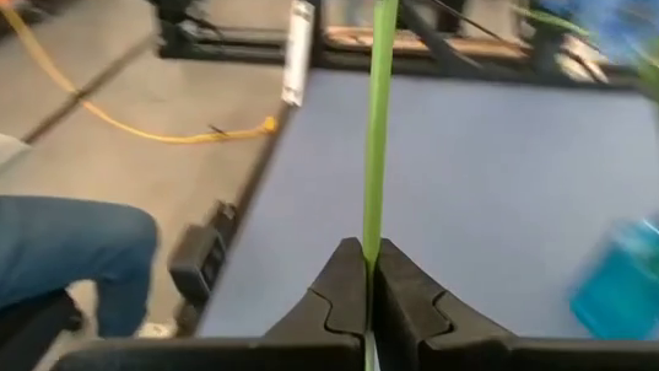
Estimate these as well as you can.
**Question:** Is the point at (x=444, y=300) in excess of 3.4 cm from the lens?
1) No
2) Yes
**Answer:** 2)

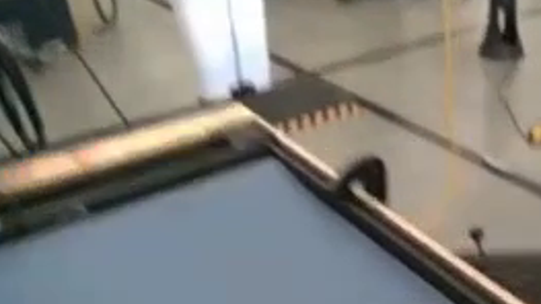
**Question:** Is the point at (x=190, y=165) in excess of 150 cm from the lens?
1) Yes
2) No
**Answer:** 2)

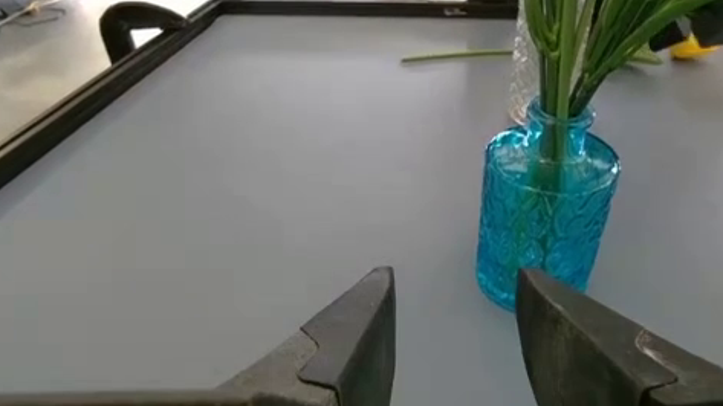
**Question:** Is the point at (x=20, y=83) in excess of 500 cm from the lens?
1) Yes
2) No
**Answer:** 2)

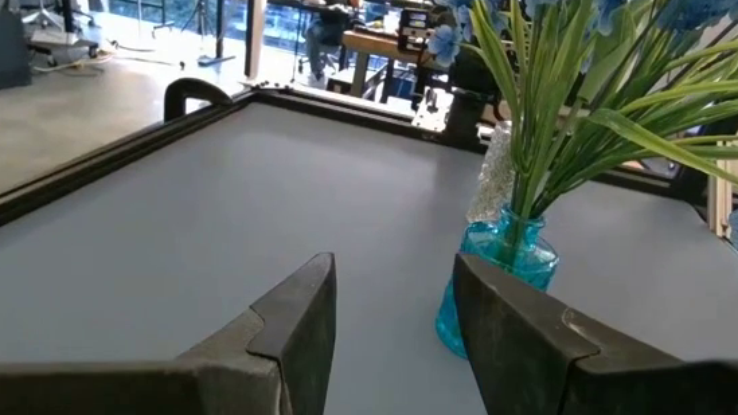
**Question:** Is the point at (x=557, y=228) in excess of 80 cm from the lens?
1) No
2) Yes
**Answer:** 1)

